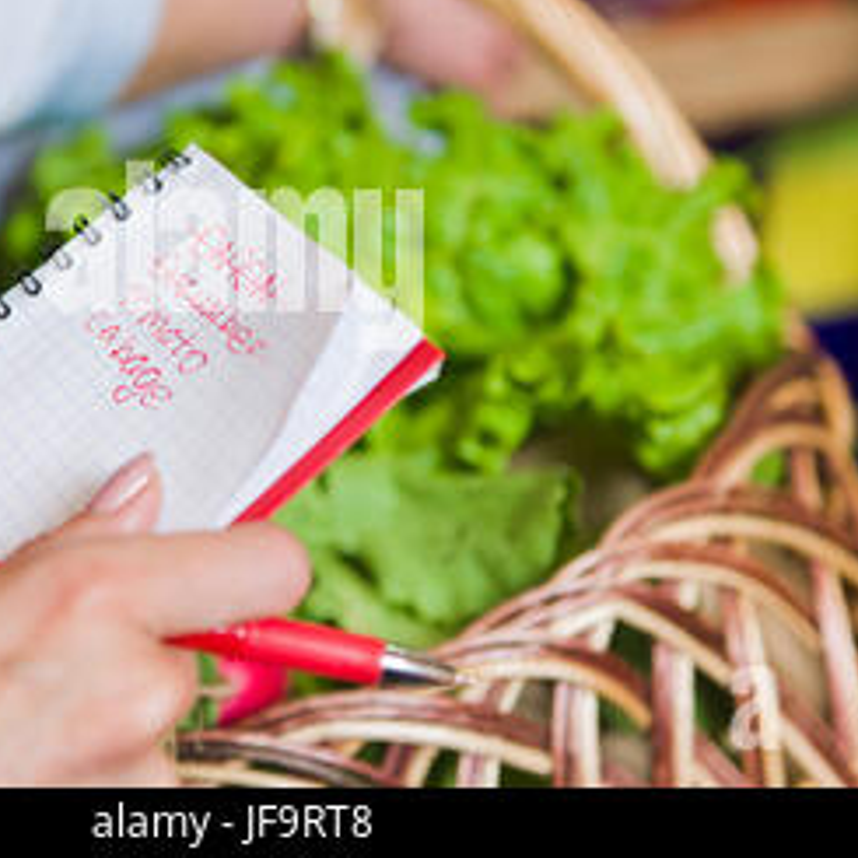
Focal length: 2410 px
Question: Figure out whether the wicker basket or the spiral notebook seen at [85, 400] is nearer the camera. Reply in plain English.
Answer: Of the two, the spiral notebook seen at [85, 400] and the wicker basket, the one nearest the camera is the spiral notebook.

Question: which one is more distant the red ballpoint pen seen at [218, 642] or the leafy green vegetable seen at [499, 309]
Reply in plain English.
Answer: In this photo, of the red ballpoint pen seen at [218, 642] and the leafy green vegetable seen at [499, 309], the more distant one is the leafy green vegetable.

